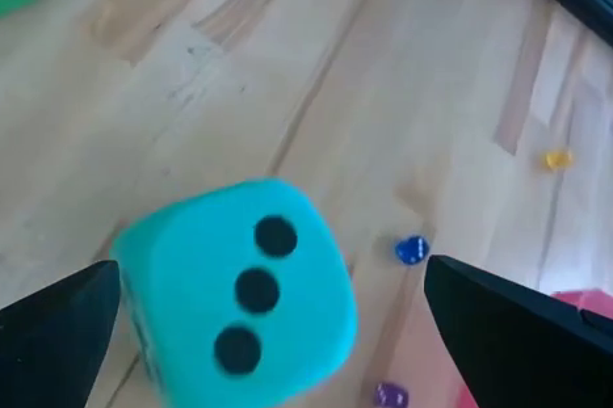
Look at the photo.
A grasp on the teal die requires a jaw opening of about 7.9 cm.
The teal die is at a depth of 15.0 cm.
